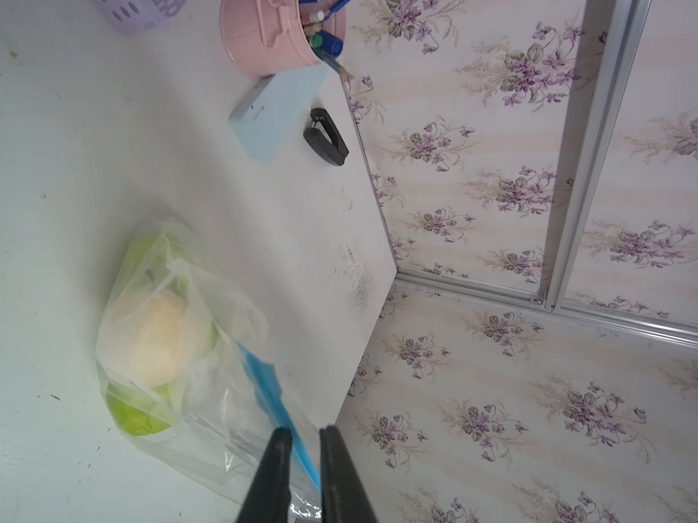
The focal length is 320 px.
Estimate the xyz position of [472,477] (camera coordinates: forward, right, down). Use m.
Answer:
(0.748, 0.261, 0.439)

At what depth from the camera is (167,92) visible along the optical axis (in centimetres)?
31.5

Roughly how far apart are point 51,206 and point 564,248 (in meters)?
0.816

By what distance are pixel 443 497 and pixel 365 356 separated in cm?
35.1

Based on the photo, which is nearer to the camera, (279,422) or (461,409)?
(279,422)

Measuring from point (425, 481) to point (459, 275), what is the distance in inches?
19.59

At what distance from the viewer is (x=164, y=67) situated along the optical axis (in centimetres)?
30.8

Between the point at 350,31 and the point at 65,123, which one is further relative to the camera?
the point at 350,31

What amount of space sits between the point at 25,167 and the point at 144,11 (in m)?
0.147

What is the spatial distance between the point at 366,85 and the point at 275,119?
10.79 inches

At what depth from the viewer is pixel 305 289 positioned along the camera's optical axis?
1.948 ft

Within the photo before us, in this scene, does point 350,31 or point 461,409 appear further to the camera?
point 461,409

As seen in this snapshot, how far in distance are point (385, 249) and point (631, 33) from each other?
1.850 feet

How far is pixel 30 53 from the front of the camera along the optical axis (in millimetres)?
218

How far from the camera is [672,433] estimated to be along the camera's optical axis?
716mm

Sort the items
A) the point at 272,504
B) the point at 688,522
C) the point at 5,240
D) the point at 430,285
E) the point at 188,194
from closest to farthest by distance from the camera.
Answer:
the point at 272,504 → the point at 5,240 → the point at 188,194 → the point at 688,522 → the point at 430,285

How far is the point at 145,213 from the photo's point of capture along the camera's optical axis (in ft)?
1.030

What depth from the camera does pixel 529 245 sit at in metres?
0.791

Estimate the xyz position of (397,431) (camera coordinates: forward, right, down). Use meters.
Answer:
(0.833, 0.115, 0.397)

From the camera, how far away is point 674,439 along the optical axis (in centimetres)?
71.1

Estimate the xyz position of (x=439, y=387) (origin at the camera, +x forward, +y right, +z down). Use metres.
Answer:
(0.867, 0.224, 0.300)

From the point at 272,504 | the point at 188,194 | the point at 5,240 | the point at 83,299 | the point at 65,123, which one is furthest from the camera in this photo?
the point at 188,194

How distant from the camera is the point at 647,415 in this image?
2.432ft
